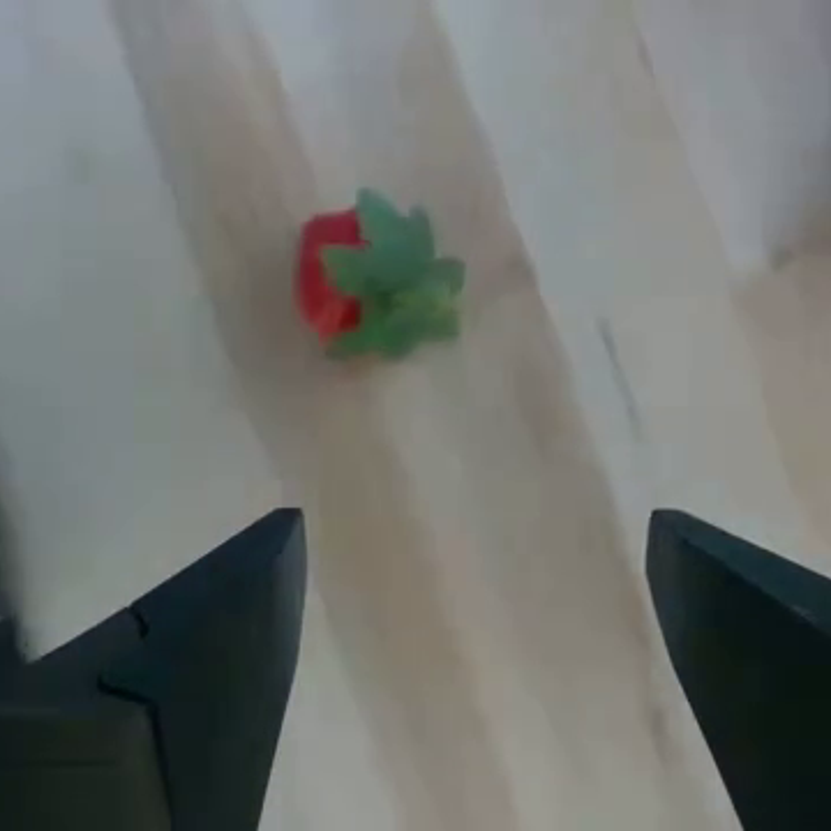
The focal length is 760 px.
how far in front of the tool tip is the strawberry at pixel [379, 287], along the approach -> 5.7 cm.
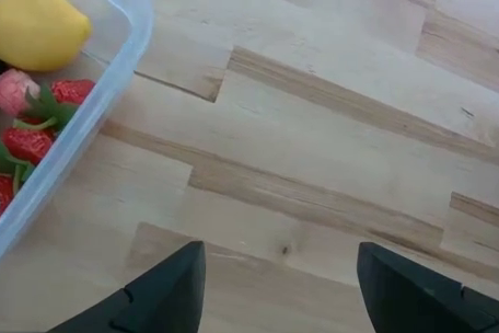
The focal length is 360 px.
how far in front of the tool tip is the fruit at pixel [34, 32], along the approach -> 10.6 cm.
